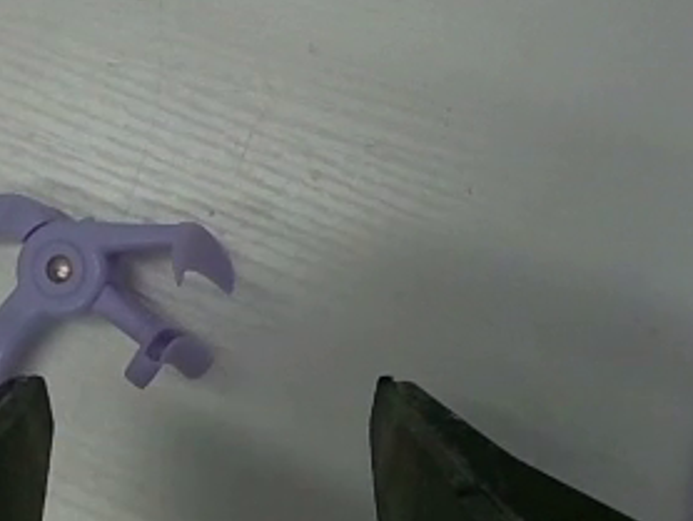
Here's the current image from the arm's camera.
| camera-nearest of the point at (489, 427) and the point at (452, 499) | the point at (452, 499) |
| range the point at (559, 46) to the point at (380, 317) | 6cm |
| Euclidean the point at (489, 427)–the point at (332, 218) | 5cm |
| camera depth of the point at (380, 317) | 19cm |
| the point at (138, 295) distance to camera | 19cm |
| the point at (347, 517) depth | 19cm |
